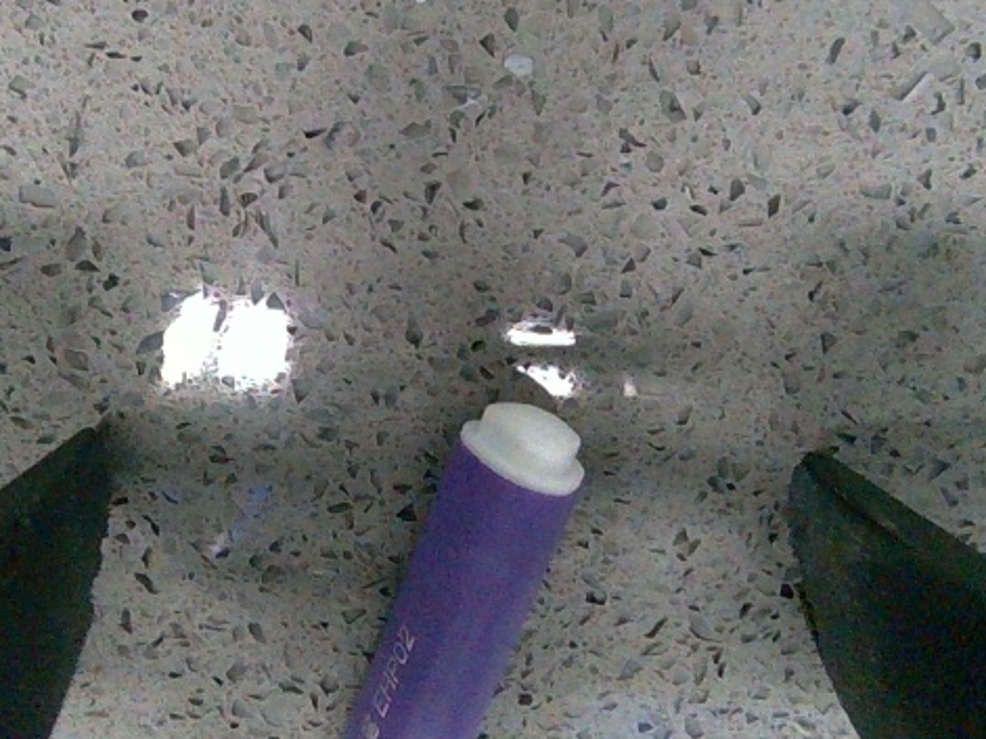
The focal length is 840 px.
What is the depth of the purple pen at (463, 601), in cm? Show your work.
Actual size ~ 1.5 cm
Endpoints: (406, 578), (521, 624)
Size in the image = sqrt((521 - 406)**2 + (624 - 578)**2) = 124 px
Distance = focal length * actual size / size in the image = 840 * 1.5 / 124 = 10.2 cm
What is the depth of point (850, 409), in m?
0.11
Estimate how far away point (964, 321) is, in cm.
10.5
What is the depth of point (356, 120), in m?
0.10
